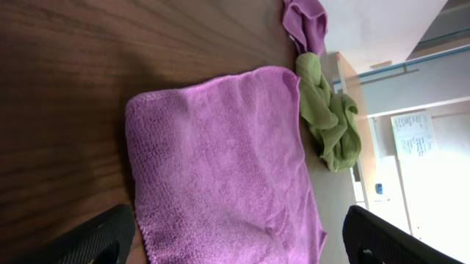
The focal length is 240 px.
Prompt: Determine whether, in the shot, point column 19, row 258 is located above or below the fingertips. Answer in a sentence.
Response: Point column 19, row 258 appears below the fingertips in the shot.

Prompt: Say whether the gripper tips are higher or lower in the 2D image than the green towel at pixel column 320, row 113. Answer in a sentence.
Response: The gripper tips are lower in the 2D image.

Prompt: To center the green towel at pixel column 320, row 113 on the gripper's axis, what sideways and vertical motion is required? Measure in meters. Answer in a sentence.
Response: The gripper should go 0.143 m to the right and 0.078 m down.

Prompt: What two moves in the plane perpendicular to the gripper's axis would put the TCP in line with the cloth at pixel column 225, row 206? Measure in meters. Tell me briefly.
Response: Move 0.008 m to the left and 0.064 m down.

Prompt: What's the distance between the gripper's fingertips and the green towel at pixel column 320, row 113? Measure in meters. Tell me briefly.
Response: It's 0.351 m.

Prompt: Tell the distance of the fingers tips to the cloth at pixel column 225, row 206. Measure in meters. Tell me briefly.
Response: Something like 0.097 m.

